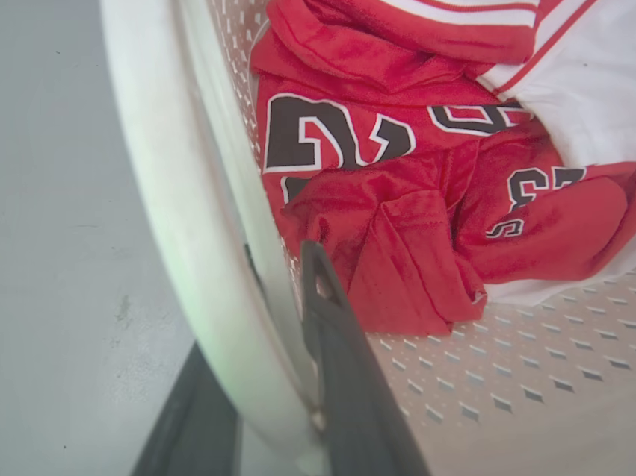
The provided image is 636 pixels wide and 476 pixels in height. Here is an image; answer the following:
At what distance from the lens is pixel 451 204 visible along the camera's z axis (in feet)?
0.73

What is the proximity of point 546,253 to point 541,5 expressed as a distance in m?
0.13

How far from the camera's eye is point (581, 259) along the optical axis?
0.21 metres

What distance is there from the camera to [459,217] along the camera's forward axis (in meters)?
0.22

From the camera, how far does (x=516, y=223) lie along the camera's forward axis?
0.21m

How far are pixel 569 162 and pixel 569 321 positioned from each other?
0.08 meters

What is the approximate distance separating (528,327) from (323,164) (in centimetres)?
13.7

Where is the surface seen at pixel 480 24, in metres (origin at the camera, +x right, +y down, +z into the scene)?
(0.082, -0.107, 0.185)

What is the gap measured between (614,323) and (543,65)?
0.14 meters

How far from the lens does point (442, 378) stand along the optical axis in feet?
0.58

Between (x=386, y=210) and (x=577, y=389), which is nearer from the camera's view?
(x=577, y=389)

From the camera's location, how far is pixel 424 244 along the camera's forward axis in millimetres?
215

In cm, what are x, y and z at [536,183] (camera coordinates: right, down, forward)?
(11.5, -2.9, 20.0)

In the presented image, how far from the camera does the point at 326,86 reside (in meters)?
0.20

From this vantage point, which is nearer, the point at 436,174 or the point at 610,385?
the point at 610,385

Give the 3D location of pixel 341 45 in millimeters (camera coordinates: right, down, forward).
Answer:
(12, -98, 186)

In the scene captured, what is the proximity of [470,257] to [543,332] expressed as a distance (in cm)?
5.1

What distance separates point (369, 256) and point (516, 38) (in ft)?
0.45

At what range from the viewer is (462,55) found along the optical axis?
0.19 metres

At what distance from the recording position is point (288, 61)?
19.7cm
